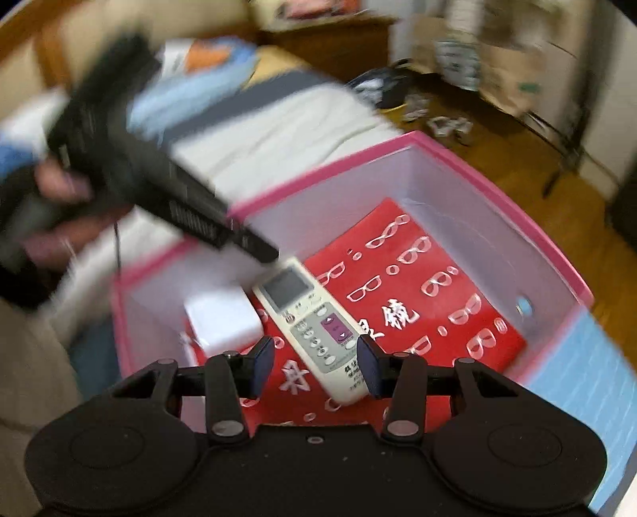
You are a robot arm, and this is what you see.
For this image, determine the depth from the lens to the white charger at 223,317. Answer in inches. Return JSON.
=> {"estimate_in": 10.4}
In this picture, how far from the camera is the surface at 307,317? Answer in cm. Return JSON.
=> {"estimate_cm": 26.9}
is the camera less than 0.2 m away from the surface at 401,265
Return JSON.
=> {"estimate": false}
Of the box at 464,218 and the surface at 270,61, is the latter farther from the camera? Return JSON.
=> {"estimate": true}
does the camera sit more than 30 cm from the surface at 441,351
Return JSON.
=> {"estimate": false}
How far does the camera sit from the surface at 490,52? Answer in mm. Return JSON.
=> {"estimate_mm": 772}
